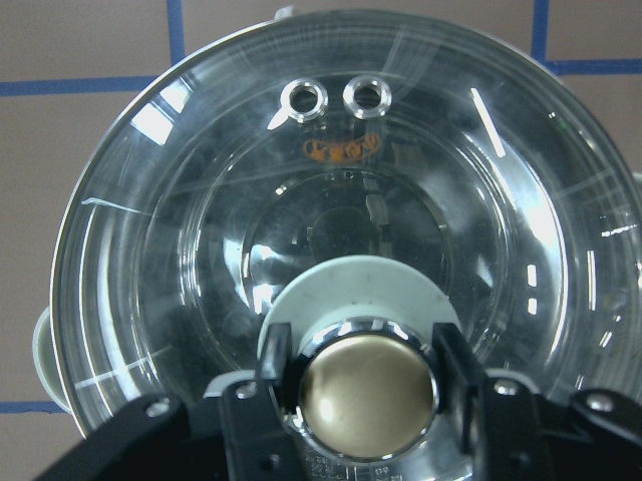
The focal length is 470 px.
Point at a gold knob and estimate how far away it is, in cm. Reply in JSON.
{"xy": [366, 395], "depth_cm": 13.0}
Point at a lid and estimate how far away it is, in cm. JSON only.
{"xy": [313, 139], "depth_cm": 19.2}
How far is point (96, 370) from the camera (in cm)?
19.1
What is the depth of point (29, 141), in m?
0.314
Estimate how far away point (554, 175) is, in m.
0.182
